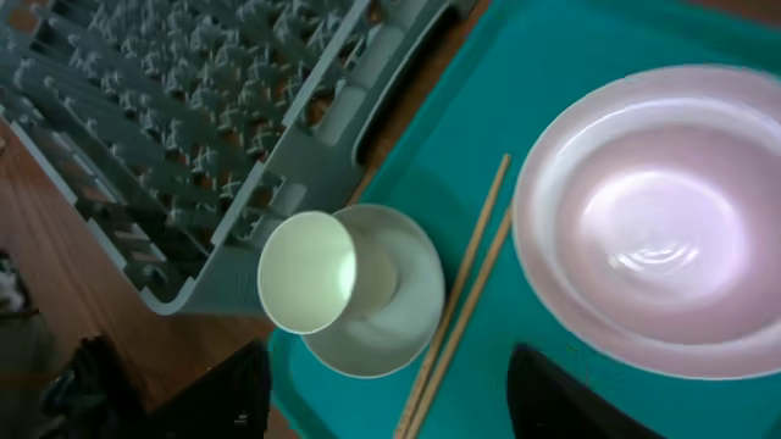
[request] Ignoring left-right and up-down, how far ahead of the fingers along the gripper's axis is the wooden chopsticks?
A: 7.8 cm B: 11.5 cm C: 16.9 cm
[reply] C
[request] What advance is still needed to bring the fingertips level with the grey-blue bowl at pixel (403, 323)?
A: 17.2 cm B: 4.3 cm C: 8.6 cm
[reply] A
[request] Give me the fingertip distance to the white plate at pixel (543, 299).
A: 4.3 cm B: 2.0 cm C: 8.9 cm D: 18.5 cm
[reply] D
[request] How far are the pincers' tips from the pink bowl at pixel (659, 232)?
A: 4.1 cm B: 7.3 cm C: 22.9 cm D: 12.9 cm
[reply] C
[request] What's the remaining forward stroke to the small white cup?
A: 22.4 cm B: 14.3 cm C: 9.1 cm D: 35.2 cm
[reply] B
[request] Relative to my fingertips, how far to the side is the small white cup?
A: left by 5.1 cm B: right by 5.1 cm
[reply] A
